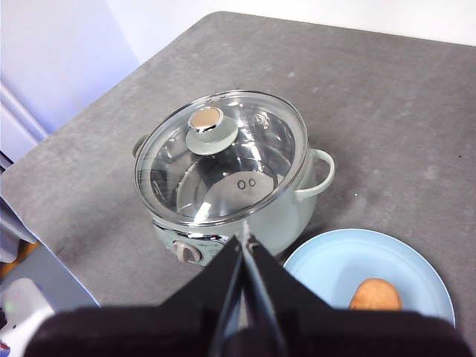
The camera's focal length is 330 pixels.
If this photo were printed on thin paper and held up to a light, would the steamer look to the left or right of the potato when seen from the front? left
Which way would a fan aimed from the potato at the steamer push the air, left or right as seen by the camera? left
Measuring distance in pixels from the image's bottom edge, which of the steamer or the potato is farther? the steamer
For a time-of-flight sensor at the lens, would the steamer or the potato return its echo earlier? Answer the potato or the steamer. the potato
